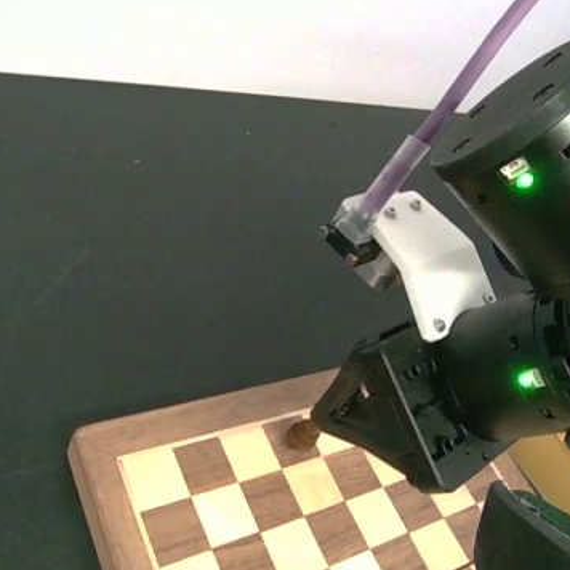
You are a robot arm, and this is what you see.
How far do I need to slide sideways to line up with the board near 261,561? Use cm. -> The off-center distance of the board near 261,561 from the gripper centerline is 2.9 cm to the right.
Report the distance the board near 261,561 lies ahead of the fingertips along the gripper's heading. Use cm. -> Ignoring sideways offset, the board near 261,561 is ahead of the fingertips along the tool axis by 17.2 cm.
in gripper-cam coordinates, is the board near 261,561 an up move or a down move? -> In the wrist camera image, pointing straight at the board near 261,561 requires the gripper to move down.
